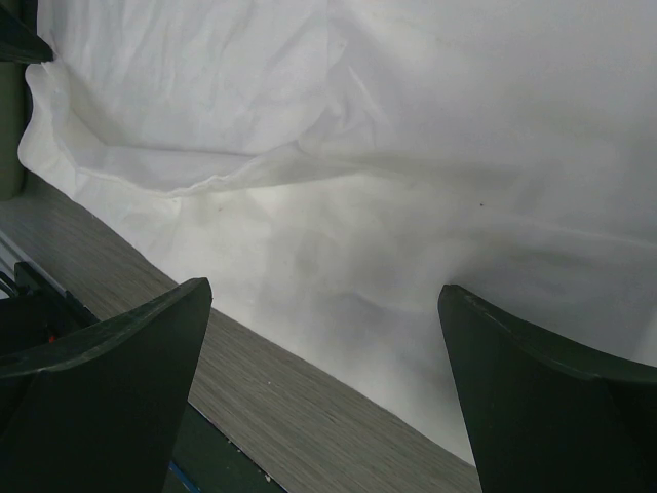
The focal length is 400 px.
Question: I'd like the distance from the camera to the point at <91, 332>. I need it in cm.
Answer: Maybe 9.4 cm.

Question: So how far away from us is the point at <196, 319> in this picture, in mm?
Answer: It's about 137 mm away.

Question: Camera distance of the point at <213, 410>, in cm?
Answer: It's about 26.2 cm away.

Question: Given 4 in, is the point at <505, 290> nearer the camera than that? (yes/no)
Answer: no

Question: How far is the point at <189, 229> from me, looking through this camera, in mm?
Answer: Around 239 mm.

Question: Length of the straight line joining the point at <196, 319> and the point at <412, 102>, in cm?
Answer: My estimate is 11.2 cm.

